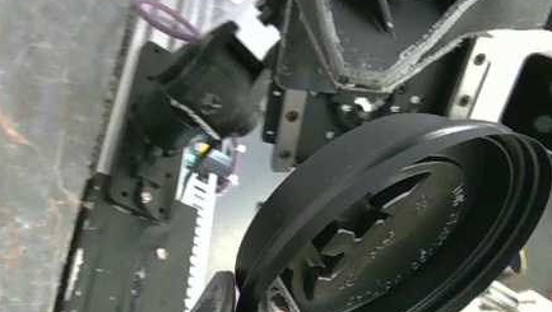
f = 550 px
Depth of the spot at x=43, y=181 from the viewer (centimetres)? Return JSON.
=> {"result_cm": 45.9}
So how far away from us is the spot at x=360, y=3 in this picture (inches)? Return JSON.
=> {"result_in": 7.8}
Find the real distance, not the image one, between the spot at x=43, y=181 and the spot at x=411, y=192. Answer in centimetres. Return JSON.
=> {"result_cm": 38.8}
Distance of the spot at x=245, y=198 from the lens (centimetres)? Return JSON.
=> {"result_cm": 61.8}
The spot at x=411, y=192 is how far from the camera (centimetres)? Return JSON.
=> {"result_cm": 15.0}
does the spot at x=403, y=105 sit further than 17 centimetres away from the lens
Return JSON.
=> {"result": true}
